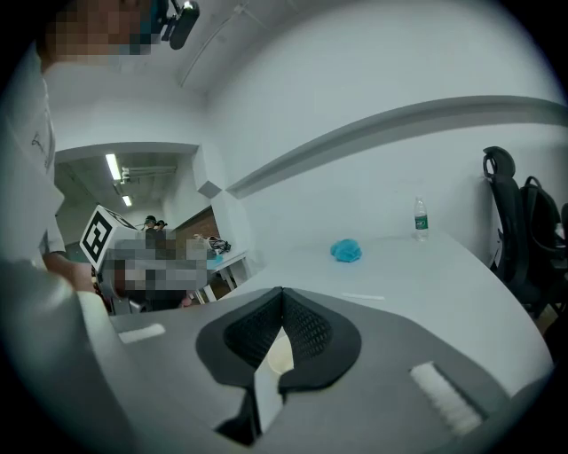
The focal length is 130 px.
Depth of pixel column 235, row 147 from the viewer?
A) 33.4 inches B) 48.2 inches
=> B)
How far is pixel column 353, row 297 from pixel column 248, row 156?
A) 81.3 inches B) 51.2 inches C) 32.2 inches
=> B)
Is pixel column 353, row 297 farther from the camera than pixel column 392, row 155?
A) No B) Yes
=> A)
